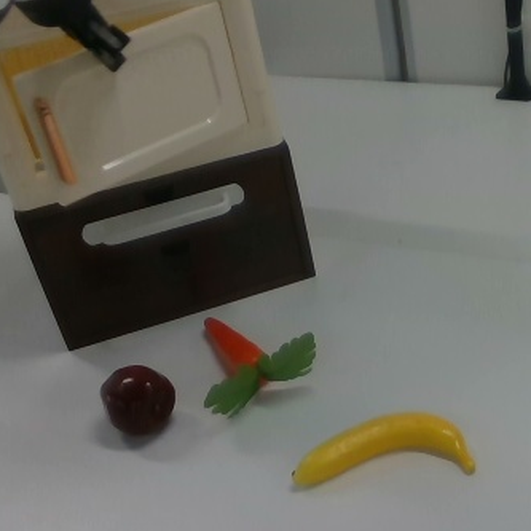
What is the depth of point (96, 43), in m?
1.008
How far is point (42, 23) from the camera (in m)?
0.933
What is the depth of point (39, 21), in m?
0.931
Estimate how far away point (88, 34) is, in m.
0.963
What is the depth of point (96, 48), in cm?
101.2
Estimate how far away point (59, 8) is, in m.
0.917
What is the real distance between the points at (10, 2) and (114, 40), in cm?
18.1
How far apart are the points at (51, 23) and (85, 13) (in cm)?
3.3
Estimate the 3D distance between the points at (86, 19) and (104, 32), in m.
0.022
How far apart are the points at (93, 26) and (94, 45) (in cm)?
5.0
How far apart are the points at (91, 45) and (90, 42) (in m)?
0.004
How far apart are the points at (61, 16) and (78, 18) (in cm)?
1.8
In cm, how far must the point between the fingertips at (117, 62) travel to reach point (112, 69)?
1.5
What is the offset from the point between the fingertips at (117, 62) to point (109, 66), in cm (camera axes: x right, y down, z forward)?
-0.3, 0.8, -1.8
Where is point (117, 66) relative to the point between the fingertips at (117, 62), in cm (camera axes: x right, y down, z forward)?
0.5, 0.8, -1.8
